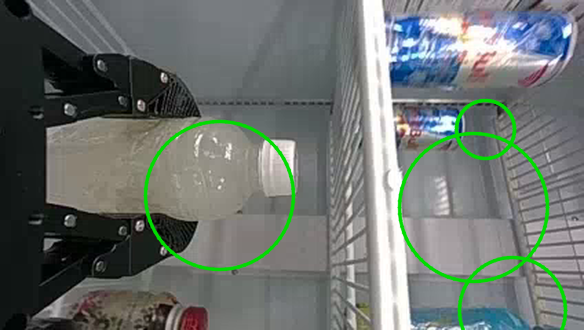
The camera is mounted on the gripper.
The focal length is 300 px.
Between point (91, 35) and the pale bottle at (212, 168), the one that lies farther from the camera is point (91, 35).
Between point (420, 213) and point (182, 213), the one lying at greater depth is point (420, 213).
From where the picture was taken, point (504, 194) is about 47.9 centimetres away.
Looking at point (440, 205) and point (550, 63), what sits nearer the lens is point (550, 63).
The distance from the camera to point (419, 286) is 44.8 centimetres.
